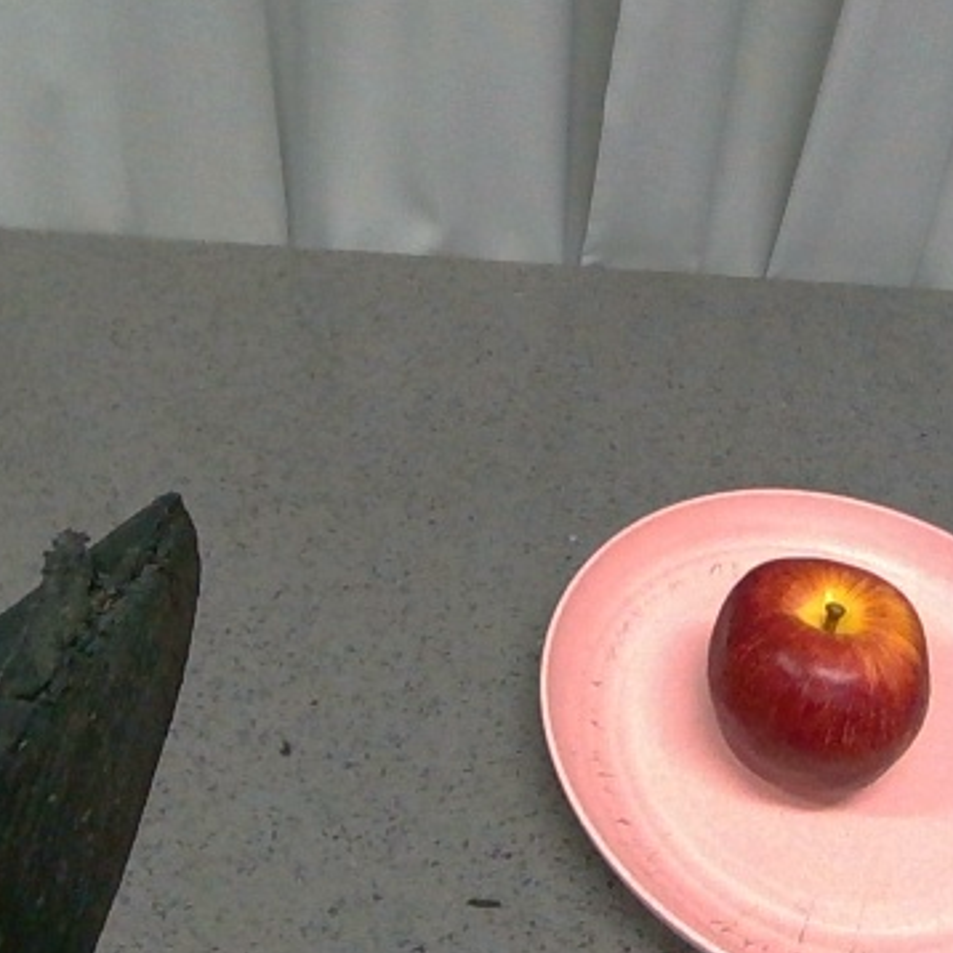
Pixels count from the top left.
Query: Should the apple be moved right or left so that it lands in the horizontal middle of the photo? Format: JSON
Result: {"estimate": "left"}
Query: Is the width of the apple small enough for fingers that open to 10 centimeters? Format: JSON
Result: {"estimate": true}
